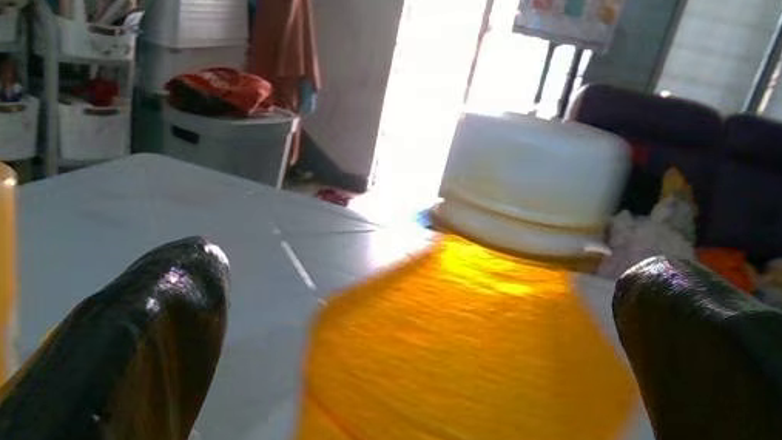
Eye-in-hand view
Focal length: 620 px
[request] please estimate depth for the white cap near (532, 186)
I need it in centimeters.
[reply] Maybe 9.0 cm.
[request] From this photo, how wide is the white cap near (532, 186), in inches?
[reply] Looks like 1.0 in.
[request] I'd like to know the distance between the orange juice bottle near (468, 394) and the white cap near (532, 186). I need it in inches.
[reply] About 1.3 in apart.
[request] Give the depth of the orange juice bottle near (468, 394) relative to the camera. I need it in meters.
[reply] Close to 0.095 m.
